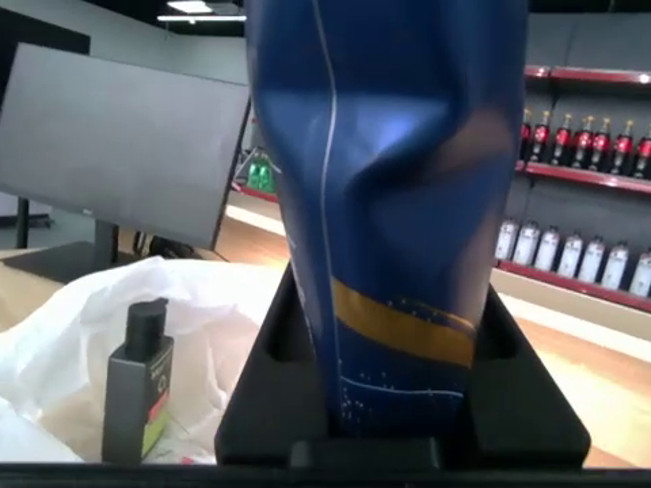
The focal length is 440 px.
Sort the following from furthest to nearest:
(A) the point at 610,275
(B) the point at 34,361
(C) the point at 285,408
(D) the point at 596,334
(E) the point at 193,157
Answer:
(A) the point at 610,275
(E) the point at 193,157
(D) the point at 596,334
(B) the point at 34,361
(C) the point at 285,408

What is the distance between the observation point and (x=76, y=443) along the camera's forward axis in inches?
14.73

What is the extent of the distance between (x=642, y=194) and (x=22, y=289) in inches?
77.17

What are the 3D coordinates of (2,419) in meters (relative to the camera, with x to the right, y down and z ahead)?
(-0.204, 0.111, 0.289)

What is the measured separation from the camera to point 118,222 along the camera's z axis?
2.574 feet

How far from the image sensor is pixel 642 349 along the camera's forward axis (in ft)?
1.327

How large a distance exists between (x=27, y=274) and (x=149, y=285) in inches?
20.97

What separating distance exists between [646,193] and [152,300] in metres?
1.768

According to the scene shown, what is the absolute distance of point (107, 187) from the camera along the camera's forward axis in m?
0.788

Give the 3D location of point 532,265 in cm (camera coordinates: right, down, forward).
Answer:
(86.9, 9.0, 182.6)

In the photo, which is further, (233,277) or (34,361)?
(233,277)

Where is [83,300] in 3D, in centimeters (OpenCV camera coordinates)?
(-19.1, 4.5, 36.0)

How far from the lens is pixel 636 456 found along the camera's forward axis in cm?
49.9

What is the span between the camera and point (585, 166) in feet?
5.571

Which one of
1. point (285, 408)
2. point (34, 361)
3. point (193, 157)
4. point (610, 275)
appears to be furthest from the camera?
point (610, 275)

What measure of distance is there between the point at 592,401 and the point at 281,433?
0.587 meters

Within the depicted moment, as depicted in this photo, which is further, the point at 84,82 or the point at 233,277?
the point at 84,82

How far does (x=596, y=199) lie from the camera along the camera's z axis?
1759 millimetres

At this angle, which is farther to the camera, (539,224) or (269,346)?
(539,224)

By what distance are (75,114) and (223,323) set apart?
22.45 inches

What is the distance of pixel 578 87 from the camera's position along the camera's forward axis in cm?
170.0

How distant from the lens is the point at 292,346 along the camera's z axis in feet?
0.286

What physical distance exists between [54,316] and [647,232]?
6.437ft
